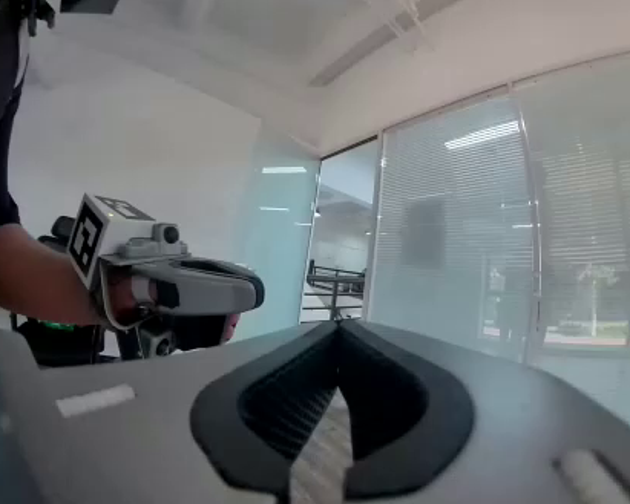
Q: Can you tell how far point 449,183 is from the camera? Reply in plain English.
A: The camera is separated from point 449,183 by 1.22 metres.
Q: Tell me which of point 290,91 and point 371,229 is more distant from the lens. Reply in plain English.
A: Between point 290,91 and point 371,229, the greater distance from the camera belongs to point 290,91.
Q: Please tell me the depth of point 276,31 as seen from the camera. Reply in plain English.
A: Along the camera's viewing axis, point 276,31 is 1.67 metres out.
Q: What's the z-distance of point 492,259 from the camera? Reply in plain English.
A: From the lens, point 492,259 is about 0.99 metres away.
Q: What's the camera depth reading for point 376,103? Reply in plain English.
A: From where the picture was taken, point 376,103 is about 1.76 metres away.
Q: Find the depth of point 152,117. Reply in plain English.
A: Seen from the camera, point 152,117 lies at a depth of 1.41 metres.
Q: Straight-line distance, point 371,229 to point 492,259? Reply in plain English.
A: The segment joining point 371,229 and point 492,259 has a length of 0.85 metres.
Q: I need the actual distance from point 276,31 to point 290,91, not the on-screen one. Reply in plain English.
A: As the crow flies, point 276,31 to point 290,91 is 0.64 metres.
